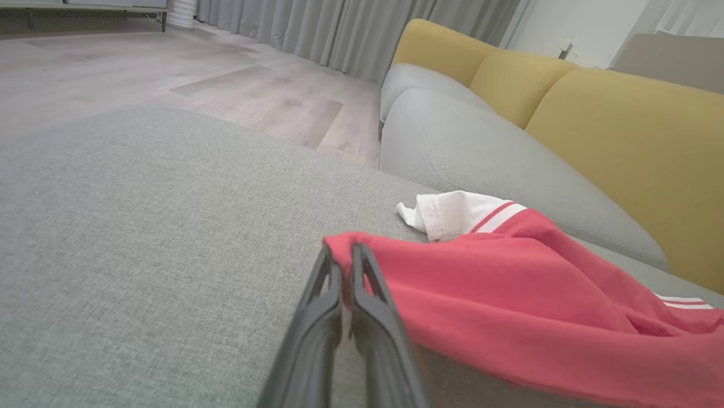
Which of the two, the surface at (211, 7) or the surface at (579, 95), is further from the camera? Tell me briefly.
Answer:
Farther: the surface at (211, 7)
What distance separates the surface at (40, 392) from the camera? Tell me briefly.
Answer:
About 11 cm from the camera.
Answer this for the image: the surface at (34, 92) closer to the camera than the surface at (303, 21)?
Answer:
Yes.
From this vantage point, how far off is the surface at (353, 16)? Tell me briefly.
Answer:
About 333 cm from the camera.
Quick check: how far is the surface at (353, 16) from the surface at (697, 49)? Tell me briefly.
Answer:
Best guess: 278 cm.
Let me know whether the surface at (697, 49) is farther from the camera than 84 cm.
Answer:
Yes.
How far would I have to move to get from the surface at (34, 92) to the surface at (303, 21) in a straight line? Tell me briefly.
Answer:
approx 276 cm
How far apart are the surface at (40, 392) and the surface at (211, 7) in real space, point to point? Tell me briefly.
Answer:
Around 407 cm.
